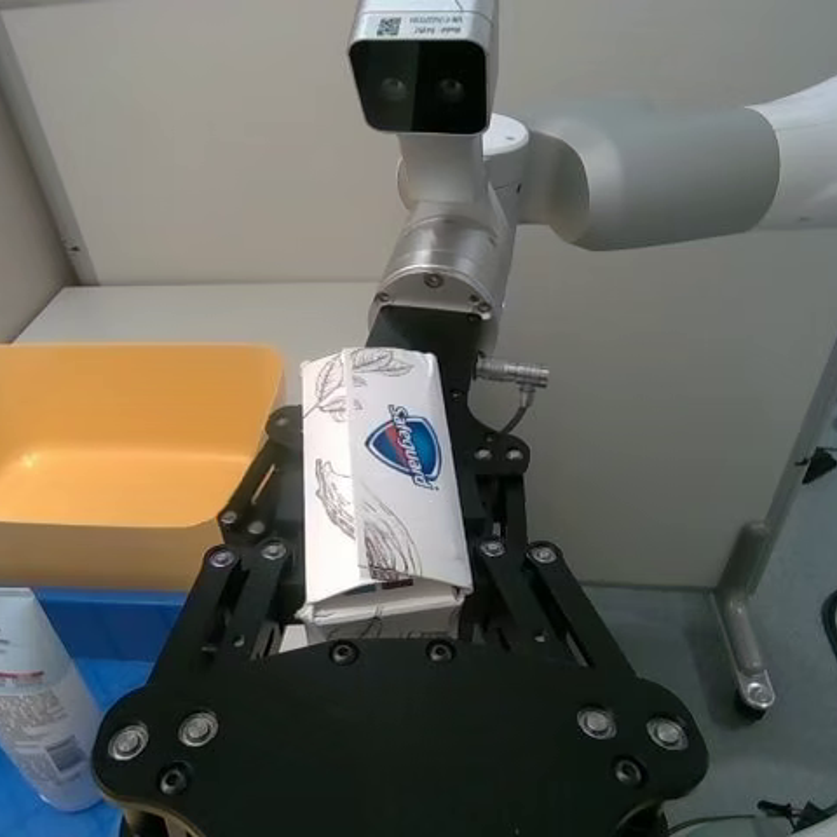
Q1. Estimate the blue label's real width, not how big it looks in the image. Use cm.
A1. 1.6

Q2. Calculate the distance from the large yellow bin at (93, 466) to the blue label at (407, 443). Use cm.
A2. 46.5

Q3. How far off is the blue label from whoever took this picture (cm)?
A3. 15.9

